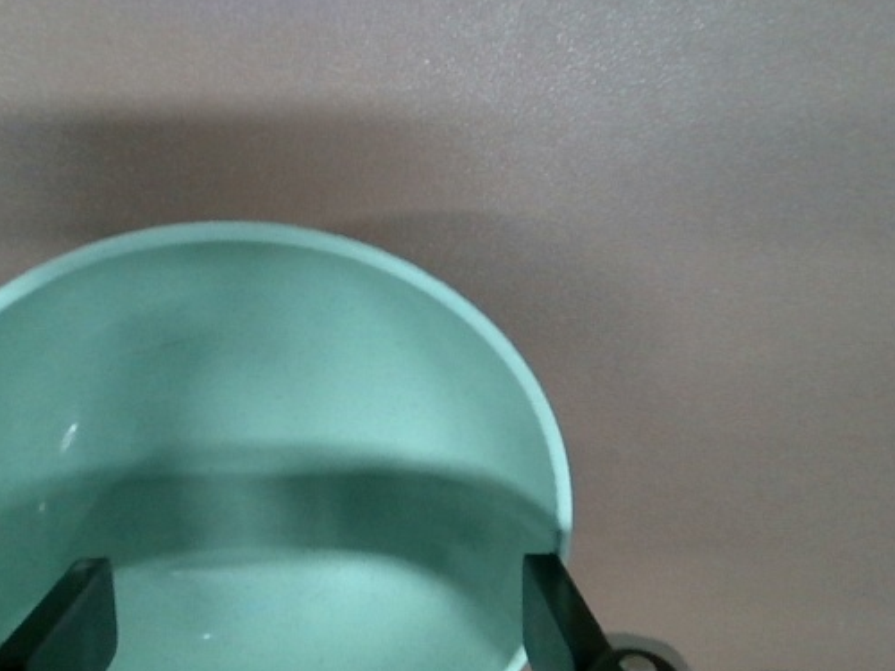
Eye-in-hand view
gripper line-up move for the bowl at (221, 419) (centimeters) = left by 3 / up by 3
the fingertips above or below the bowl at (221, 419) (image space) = below
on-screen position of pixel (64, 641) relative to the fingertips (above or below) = below
